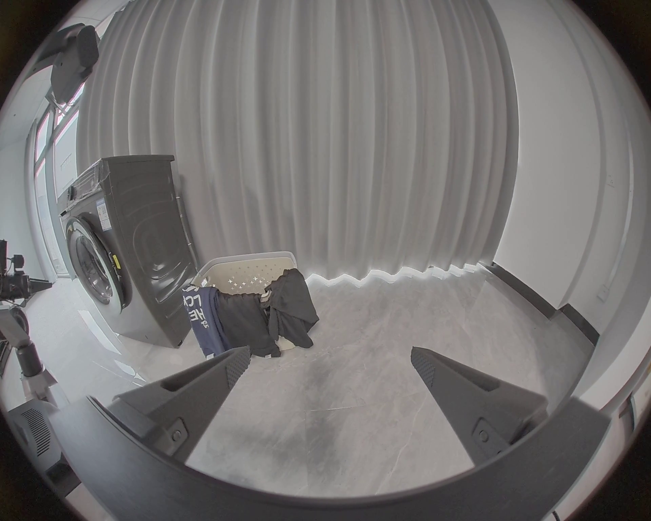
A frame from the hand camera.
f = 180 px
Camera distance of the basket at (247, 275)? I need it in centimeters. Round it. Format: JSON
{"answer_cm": 76}
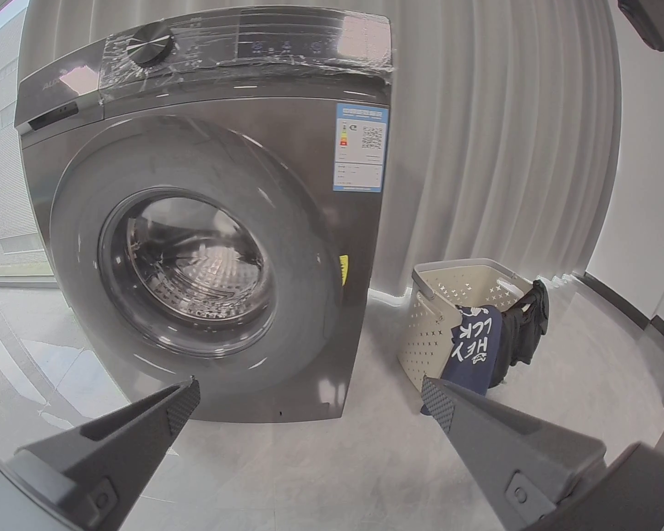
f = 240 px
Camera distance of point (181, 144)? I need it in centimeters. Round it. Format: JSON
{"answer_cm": 22}
